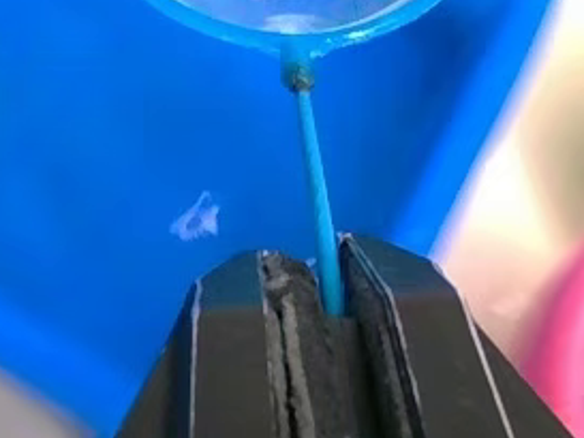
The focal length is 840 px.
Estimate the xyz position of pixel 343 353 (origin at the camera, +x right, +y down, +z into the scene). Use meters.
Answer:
(0.004, 0.011, 0.073)

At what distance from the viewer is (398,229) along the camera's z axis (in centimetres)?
18.4

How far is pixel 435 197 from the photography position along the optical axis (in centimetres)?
18.9

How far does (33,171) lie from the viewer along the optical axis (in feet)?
0.744

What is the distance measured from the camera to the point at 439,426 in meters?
0.062

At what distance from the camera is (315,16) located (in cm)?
16.9

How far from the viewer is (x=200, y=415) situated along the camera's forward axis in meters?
0.062

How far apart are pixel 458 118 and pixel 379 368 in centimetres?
14.0

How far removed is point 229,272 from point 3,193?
162 millimetres

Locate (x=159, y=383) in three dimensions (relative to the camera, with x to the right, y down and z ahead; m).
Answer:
(-0.011, 0.013, 0.067)

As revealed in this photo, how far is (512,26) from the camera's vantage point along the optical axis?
21.8 centimetres

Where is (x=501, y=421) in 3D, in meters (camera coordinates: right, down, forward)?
(0.015, 0.015, 0.063)

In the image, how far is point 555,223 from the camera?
0.260 m

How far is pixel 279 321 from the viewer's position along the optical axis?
7.4 centimetres
